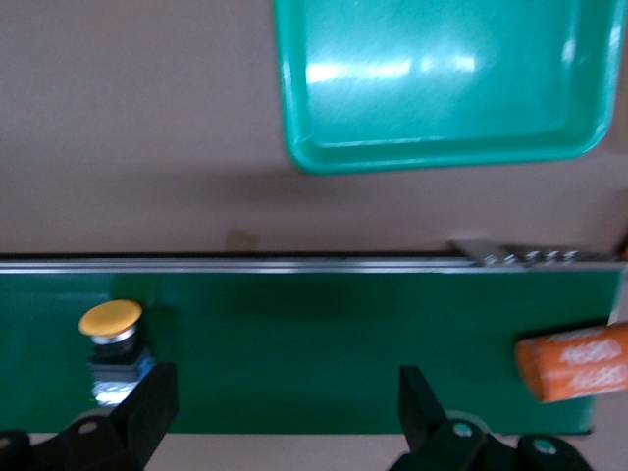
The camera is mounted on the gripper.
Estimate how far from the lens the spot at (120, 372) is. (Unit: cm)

27.3

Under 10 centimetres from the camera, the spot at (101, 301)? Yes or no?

No.

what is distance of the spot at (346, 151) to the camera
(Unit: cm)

31.6

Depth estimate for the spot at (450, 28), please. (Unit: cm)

29.6

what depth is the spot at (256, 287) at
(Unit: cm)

28.5

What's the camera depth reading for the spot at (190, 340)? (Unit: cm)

29.8

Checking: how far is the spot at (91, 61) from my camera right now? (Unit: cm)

30.7

